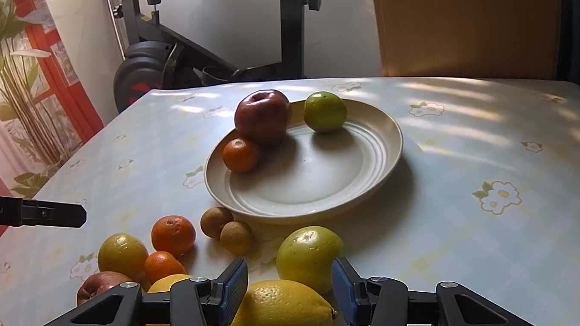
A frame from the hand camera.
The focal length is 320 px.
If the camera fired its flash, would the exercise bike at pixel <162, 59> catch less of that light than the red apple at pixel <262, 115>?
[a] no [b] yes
b

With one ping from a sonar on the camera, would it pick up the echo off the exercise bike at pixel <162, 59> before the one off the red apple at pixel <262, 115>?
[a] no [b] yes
a

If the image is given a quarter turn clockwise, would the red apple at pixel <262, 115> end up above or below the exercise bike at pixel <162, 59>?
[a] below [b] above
a

